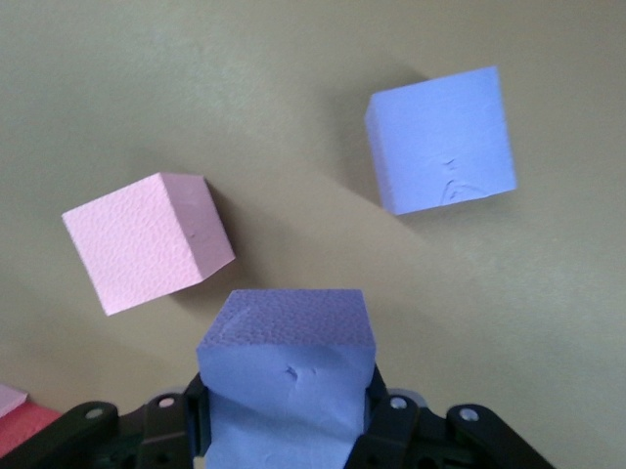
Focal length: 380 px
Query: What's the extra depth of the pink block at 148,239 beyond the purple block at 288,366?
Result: 7.6 centimetres
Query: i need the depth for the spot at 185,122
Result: 25.2 centimetres
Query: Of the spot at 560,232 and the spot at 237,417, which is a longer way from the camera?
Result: the spot at 560,232
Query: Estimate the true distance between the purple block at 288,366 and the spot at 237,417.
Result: 2.6 centimetres
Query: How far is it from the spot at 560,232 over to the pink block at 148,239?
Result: 25.0 centimetres
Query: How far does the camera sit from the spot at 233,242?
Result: 25.9 centimetres
